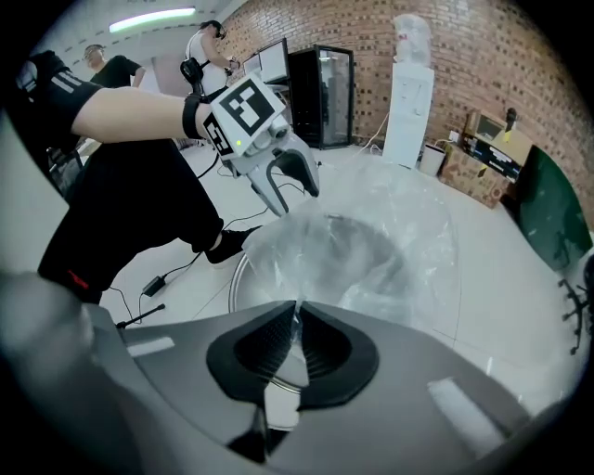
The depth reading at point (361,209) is 26.6 inches.
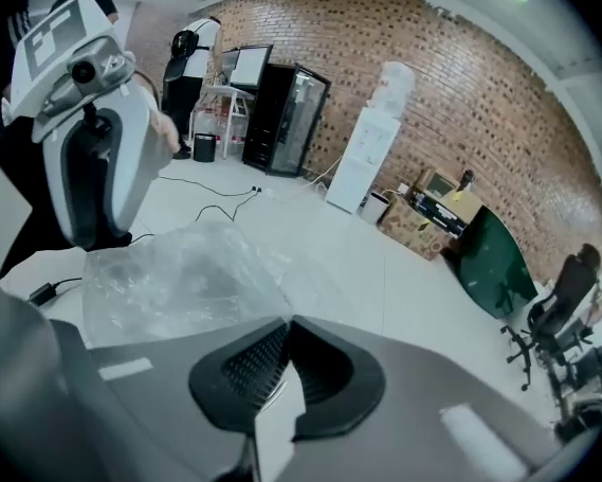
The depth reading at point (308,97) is 46.4 inches.
